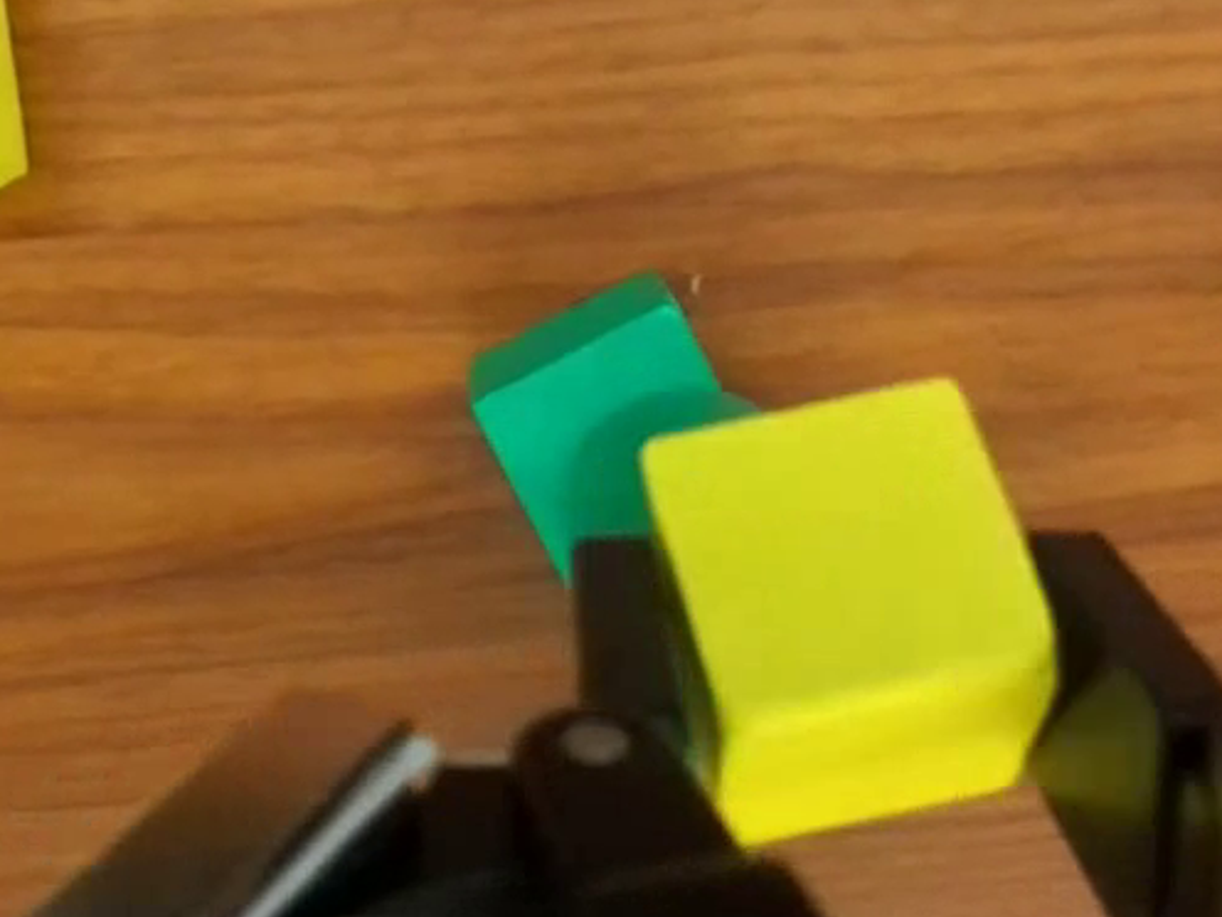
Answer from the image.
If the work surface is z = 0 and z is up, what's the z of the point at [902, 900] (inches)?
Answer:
0.0
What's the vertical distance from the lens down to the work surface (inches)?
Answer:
10.0
